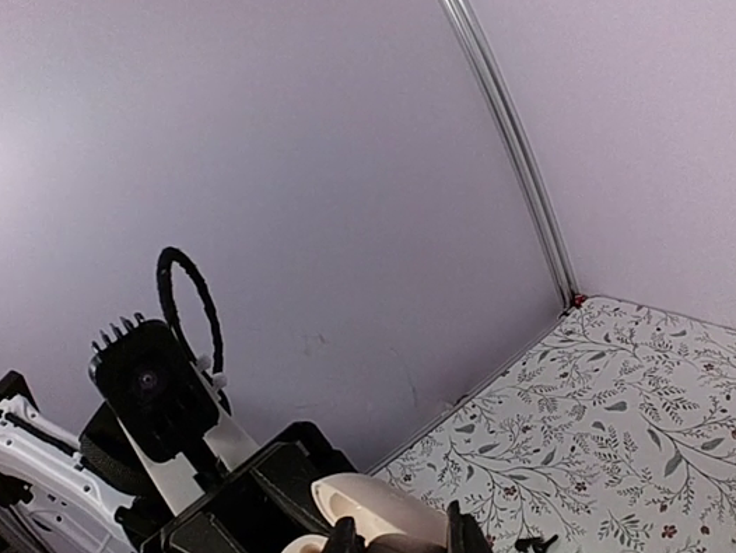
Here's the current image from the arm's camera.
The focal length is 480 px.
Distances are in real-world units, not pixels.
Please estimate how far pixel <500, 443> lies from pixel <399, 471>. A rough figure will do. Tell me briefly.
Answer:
Around 16 cm, point to point.
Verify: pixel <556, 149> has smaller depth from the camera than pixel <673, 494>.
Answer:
No
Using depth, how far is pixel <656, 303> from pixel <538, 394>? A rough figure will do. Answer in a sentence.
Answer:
My estimate is 25 cm.
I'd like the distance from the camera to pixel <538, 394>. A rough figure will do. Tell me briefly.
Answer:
About 67 cm from the camera.
